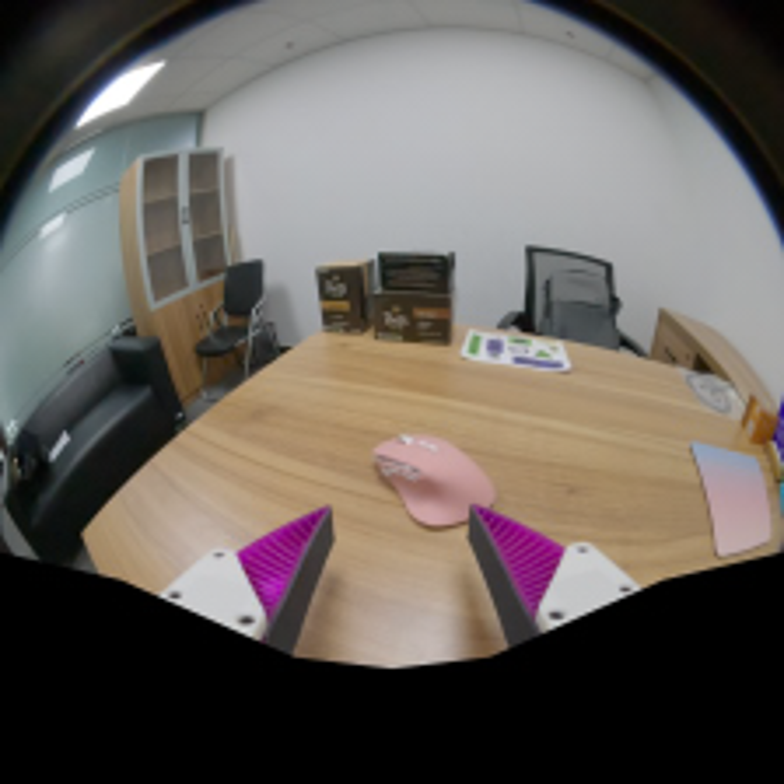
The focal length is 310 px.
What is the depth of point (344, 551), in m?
0.228
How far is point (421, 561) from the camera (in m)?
0.216
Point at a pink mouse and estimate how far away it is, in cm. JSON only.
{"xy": [435, 484], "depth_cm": 24.7}
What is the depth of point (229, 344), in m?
1.727
